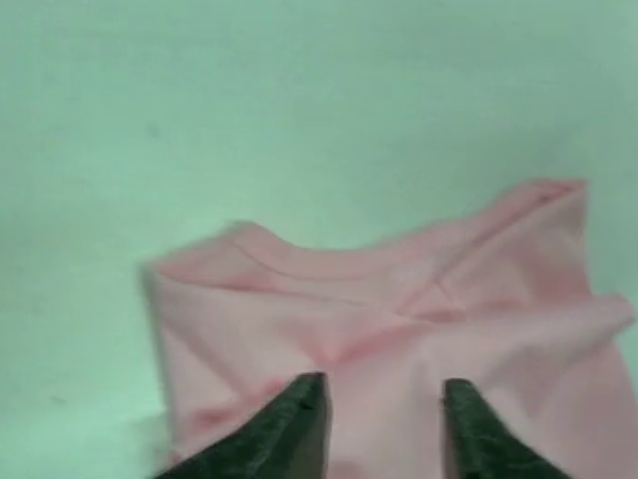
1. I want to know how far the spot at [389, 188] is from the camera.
I'd say 0.368 m.
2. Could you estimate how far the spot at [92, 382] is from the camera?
Depth: 0.297 m.
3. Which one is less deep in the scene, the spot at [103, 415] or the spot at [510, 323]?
Pretty sure it's the spot at [103, 415].
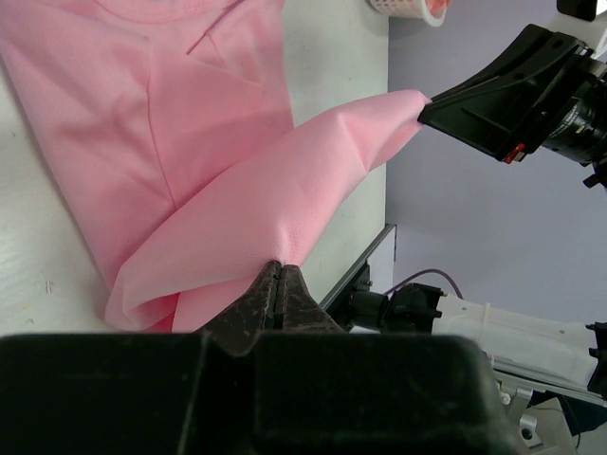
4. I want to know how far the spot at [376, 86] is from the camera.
I'd say 0.632 m.
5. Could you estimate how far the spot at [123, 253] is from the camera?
Depth: 0.231 m.
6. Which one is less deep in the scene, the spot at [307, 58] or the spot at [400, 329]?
Pretty sure it's the spot at [307, 58].
